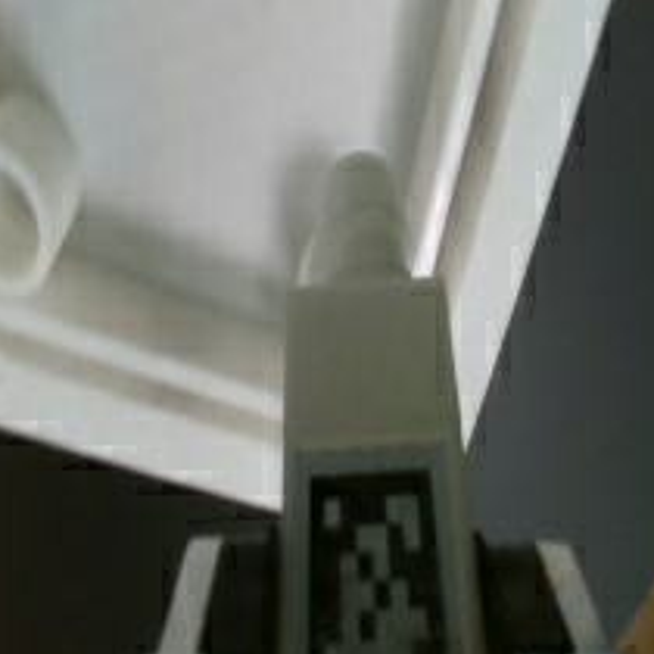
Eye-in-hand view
The round socket at pixel column 20, row 197 has a depth from the camera of 17.5 centimetres.
From where the picture was taken, pixel column 23, row 169 is about 15.9 centimetres away.
The segment joining pixel column 294, row 275 and pixel column 216, row 197 has a length of 3.5 centimetres.
